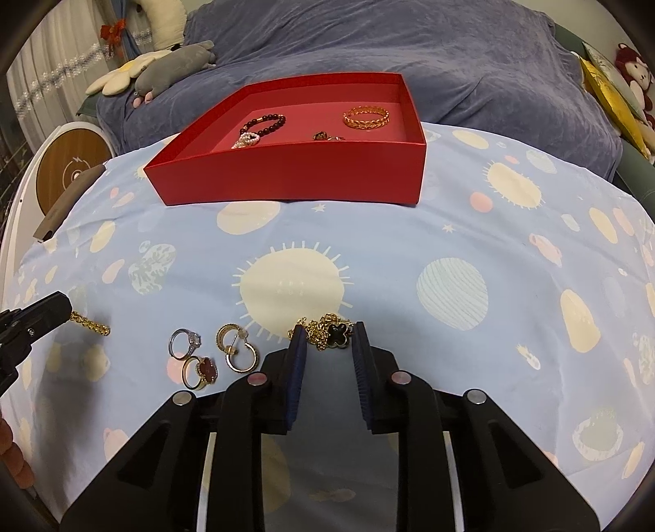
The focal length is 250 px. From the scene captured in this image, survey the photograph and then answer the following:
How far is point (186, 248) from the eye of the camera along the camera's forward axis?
6.77 inches

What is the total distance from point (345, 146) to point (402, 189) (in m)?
0.049

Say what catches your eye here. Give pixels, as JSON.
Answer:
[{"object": "clover bracelet", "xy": [331, 334]}]

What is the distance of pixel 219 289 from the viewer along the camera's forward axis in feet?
0.487

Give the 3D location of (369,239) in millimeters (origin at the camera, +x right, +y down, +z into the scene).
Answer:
(27, -17, 159)

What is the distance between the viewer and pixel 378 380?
79mm

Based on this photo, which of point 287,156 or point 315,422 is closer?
point 315,422

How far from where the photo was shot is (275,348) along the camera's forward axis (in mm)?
125

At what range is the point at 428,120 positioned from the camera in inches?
22.46

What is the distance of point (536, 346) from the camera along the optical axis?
0.104 metres

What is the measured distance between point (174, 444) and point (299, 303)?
10.0 cm

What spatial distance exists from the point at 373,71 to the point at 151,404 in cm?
78.3

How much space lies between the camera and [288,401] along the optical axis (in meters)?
0.070

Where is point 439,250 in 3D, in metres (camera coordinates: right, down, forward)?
(0.071, -0.010, 0.150)

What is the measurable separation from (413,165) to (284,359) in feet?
0.433

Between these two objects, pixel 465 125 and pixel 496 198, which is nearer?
pixel 496 198

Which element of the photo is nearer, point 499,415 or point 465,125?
point 499,415

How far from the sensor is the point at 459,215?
16.4cm
